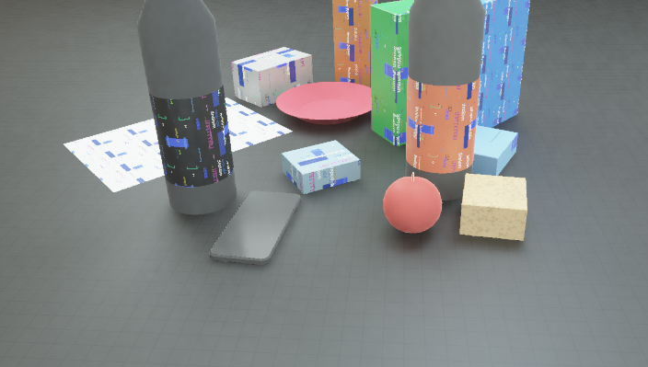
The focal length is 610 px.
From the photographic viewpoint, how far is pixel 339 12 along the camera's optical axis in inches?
42.70

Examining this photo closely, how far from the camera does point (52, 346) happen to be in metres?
0.586

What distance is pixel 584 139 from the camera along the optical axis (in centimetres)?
92.7

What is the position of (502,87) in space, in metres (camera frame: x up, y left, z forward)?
(0.151, -0.281, 0.960)

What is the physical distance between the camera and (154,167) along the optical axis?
90.4cm

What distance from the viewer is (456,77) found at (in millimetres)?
707

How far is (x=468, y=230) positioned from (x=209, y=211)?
1.058 ft

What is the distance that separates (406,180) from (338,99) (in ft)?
1.410

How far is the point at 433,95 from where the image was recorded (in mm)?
721

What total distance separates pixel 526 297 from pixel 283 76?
64.4 centimetres

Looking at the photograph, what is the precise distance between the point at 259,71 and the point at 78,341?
23.57 inches

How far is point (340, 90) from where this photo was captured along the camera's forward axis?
1117 mm

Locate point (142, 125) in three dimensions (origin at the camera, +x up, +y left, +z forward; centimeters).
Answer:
(9.8, 30.6, 104.6)

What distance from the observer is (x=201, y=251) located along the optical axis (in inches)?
27.98

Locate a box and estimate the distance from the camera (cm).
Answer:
(320, 166), 81.7 cm

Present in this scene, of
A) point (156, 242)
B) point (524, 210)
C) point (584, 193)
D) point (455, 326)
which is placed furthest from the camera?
point (584, 193)

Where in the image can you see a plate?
(326,102)

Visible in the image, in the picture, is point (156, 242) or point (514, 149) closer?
point (156, 242)

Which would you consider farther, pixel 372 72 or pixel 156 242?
pixel 372 72
